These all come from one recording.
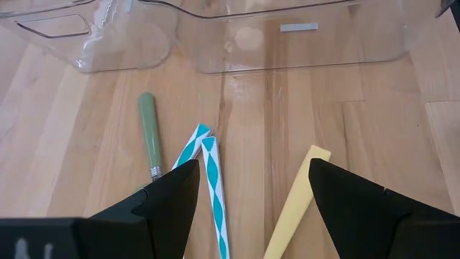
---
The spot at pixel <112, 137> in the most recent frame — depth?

approximately 10.4 inches

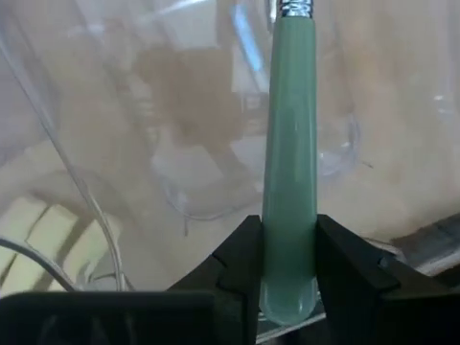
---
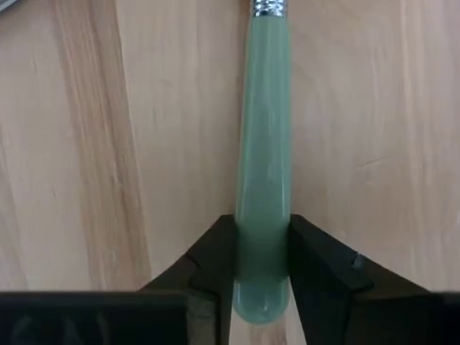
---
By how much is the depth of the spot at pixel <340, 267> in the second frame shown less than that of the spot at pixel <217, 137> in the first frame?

6.3 inches

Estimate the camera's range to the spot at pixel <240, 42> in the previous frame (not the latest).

approximately 7.6 inches

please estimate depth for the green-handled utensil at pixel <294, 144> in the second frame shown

approximately 3.9 inches

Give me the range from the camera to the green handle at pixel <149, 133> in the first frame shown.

approximately 9.9 inches

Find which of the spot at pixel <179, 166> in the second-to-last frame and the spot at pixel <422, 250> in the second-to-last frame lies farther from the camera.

the spot at pixel <422, 250> in the second-to-last frame

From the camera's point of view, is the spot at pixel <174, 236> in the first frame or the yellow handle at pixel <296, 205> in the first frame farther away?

the yellow handle at pixel <296, 205> in the first frame

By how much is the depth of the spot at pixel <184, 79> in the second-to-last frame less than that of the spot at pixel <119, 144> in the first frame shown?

2.4 inches

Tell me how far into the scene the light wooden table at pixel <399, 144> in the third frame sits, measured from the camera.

approximately 4.0 inches

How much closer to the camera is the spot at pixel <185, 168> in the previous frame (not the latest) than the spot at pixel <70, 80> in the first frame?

4.0 inches

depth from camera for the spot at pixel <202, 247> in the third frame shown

approximately 3.1 inches

